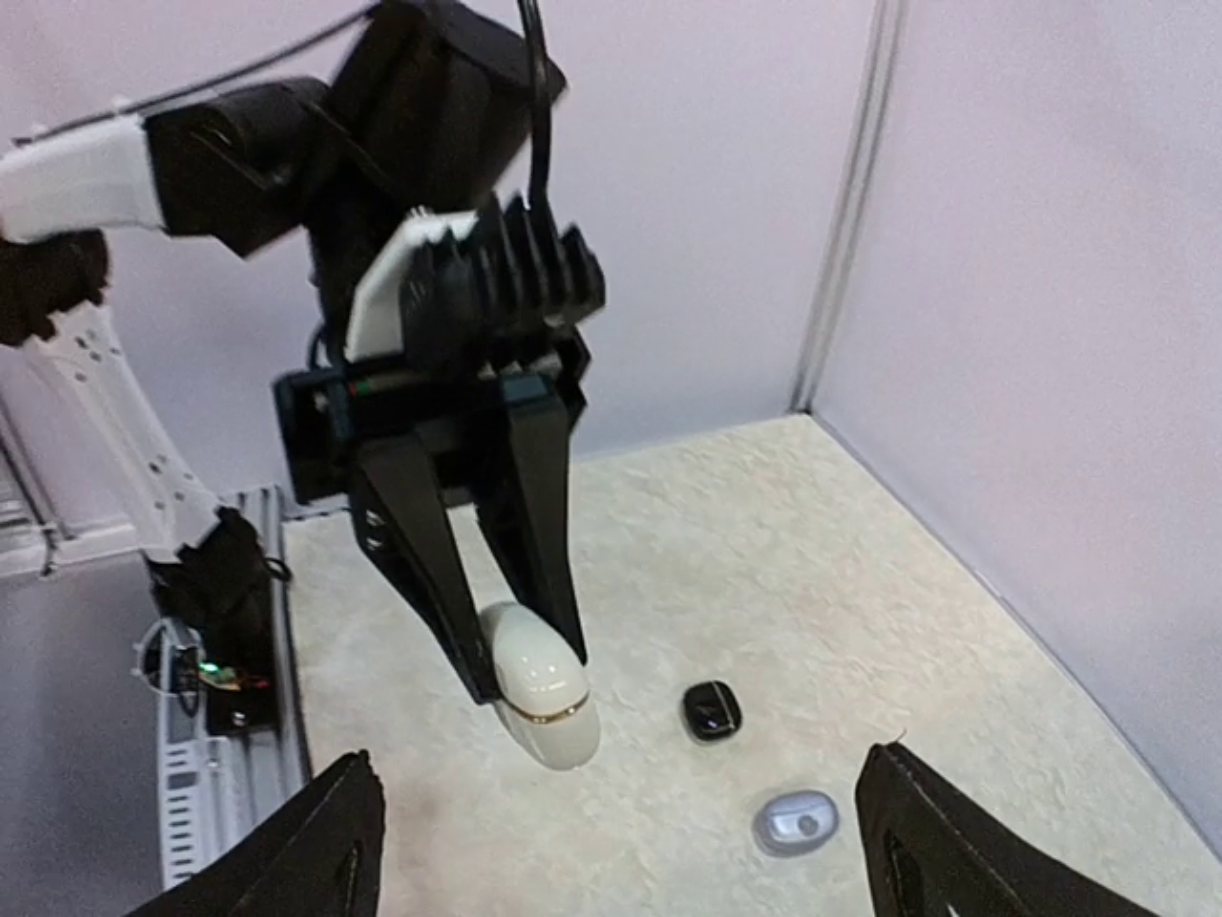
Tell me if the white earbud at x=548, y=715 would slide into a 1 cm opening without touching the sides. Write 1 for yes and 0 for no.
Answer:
0
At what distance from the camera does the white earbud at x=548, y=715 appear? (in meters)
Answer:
0.159
